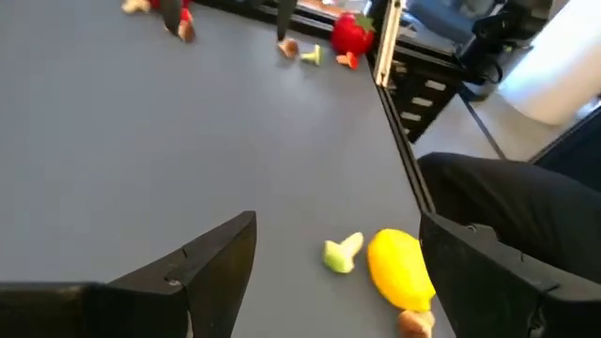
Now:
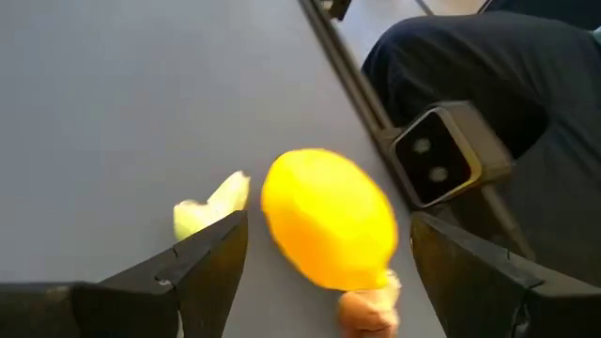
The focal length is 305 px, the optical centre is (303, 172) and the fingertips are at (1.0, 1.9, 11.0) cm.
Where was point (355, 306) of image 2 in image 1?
[408, 321]
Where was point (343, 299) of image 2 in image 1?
[402, 315]
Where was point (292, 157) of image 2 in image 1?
[387, 232]
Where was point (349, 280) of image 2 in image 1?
[410, 302]
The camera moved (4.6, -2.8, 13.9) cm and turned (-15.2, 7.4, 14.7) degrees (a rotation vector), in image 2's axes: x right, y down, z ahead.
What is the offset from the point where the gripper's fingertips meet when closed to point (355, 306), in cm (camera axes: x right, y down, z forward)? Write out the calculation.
Same point in image 1: (408, 321)
Lens distortion: small
With the camera's turn undone = (408, 321) rotated by (15.2, -7.4, -14.7) degrees = (380, 205)
Disparity in y = 205 - 306 = -101 px
Pixels from centre = 205 - 172 = 33 px
Depth = (focal length * move down - pixels from centre * move ahead) / disparity = (305 * (-2.8) - 33 * 13.9) / (-101) = (-854 - 458.7) / (-101) = -1312.7 / (-101) = 13.0 cm
Right of the camera = (x - centre x) * depth / focal length = (355 - 303) * 13.0 / 305 = 2.2 cm
Down from the camera = (y - centre y) * depth / focal length = (306 - 172) * 13.0 / 305 = 5.7 cm
Offset = (right, down, depth) - fingertips = (2.2, 5.7, 13.0) - (1.0, 1.9, 11.0) = (1.2, 3.8, 2.0) cm
Would the fingertips close on that exact spot? no
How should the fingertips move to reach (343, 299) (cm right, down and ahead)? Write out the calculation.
Same point in image 1: (402, 315)
Lens distortion: small
With the camera's turn undone = (402, 315) rotated by (15.2, -7.4, -14.7) degrees = (374, 202)
Disparity in y = 202 - 299 = -97 px
Pixels from centre = 202 - 172 = 30 px
Depth = (focal length * move down - pixels from centre * move ahead) / disparity = (305 * (-2.8) - 30 * 13.9) / (-97) = (-854 - 417) / (-97) = -1271 / (-97) = 13.1 cm
Right of the camera = (x - centre x) * depth / focal length = (343 - 303) * 13.1 / 305 = 1.7 cm
Down from the camera = (y - centre y) * depth / focal length = (299 - 172) * 13.1 / 305 = 5.5 cm
Offset = (right, down, depth) - fingertips = (1.7, 5.5, 13.1) - (1.0, 1.9, 11.0) = (0.7, 3.6, 2.1) cm
Would the fingertips close on that exact spot? no
